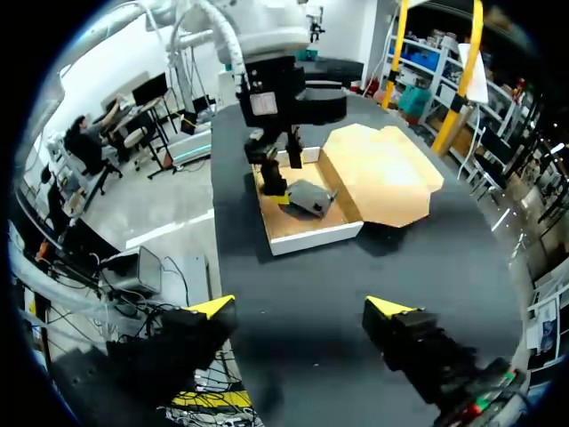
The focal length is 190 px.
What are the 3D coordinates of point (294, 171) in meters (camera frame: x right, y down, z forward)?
(-0.006, -0.121, 0.382)

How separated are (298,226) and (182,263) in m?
0.946

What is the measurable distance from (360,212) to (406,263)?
127mm

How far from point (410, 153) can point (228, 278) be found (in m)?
0.400

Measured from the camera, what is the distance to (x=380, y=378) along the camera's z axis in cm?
18.6

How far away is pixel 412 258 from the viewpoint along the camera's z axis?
287 mm

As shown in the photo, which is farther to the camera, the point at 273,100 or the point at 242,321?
the point at 242,321

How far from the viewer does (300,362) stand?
20.5 cm

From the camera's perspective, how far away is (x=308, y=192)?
0.316 m

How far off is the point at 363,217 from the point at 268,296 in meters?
0.185

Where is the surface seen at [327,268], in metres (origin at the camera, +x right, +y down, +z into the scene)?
(0.046, 0.061, 0.278)

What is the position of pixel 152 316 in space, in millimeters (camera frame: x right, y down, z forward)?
(-803, 487, 713)

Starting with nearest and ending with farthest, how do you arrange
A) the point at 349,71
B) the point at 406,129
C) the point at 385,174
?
the point at 385,174 < the point at 406,129 < the point at 349,71

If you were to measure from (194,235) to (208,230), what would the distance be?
112mm

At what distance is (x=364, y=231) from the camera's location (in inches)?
12.34

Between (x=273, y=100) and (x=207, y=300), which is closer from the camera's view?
(x=273, y=100)

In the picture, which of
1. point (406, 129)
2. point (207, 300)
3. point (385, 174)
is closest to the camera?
point (385, 174)

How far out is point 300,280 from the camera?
0.267 metres

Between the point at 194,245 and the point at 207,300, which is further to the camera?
the point at 194,245

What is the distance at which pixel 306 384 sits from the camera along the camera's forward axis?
187 millimetres

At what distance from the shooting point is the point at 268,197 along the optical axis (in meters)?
0.340

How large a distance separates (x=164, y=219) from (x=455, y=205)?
1691 mm

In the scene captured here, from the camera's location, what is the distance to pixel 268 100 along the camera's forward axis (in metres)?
0.151
